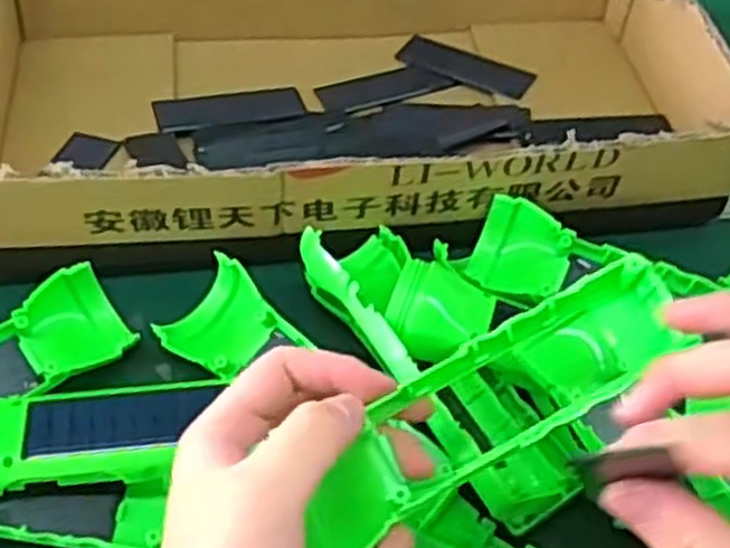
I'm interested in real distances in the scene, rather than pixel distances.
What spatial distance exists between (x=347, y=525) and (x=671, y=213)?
306mm

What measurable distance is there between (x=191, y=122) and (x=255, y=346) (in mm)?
178

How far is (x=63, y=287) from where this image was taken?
1.431 feet

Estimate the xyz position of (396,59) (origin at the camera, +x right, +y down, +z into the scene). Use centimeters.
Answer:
(2.1, -14.5, 60.5)

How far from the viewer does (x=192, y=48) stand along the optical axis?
59.6 cm

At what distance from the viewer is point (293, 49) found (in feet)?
1.998

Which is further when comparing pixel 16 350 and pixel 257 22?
pixel 257 22

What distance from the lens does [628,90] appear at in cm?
58.7

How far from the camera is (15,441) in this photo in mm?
372

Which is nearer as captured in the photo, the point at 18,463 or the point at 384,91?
the point at 18,463

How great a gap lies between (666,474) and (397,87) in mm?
379

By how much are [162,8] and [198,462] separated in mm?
375

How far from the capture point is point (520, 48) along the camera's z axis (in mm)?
614

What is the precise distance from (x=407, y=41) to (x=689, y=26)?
18.8cm

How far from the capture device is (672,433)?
0.263m

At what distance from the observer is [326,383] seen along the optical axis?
32.6cm

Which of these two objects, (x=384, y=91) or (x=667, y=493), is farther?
(x=384, y=91)

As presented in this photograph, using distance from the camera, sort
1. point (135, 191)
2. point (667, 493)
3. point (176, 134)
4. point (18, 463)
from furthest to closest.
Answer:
1. point (176, 134)
2. point (135, 191)
3. point (18, 463)
4. point (667, 493)

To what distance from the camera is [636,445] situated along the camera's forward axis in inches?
10.45

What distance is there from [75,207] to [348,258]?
137 millimetres

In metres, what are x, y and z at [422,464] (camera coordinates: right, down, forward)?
(0.020, 0.067, 0.318)

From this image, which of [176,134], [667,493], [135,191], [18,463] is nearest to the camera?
[667,493]

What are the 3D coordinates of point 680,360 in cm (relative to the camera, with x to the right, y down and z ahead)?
(9.8, 2.7, 28.1)
